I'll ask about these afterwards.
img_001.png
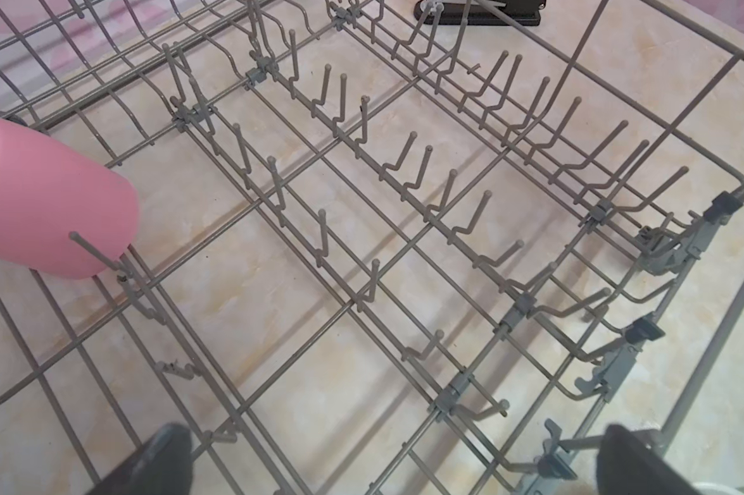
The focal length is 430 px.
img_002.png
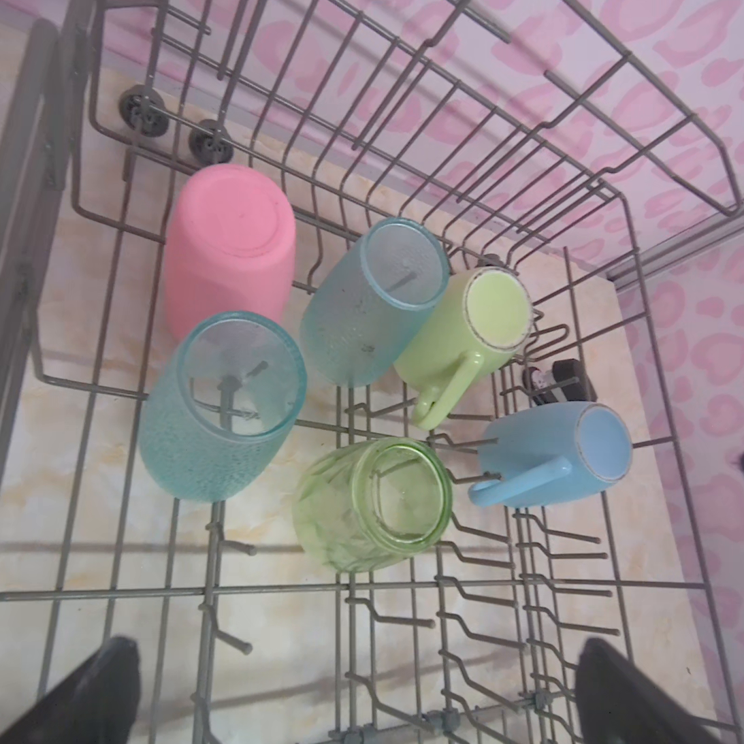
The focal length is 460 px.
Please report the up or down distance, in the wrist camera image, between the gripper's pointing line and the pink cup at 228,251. Offset is 2.0 inches up.
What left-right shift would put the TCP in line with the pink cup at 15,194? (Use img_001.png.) Probably 7.7 inches left.
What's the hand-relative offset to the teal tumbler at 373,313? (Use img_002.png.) Roughly 0.6 inches right, 0.4 inches up and 8.1 inches forward.
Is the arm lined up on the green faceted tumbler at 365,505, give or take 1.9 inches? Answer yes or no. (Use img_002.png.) no
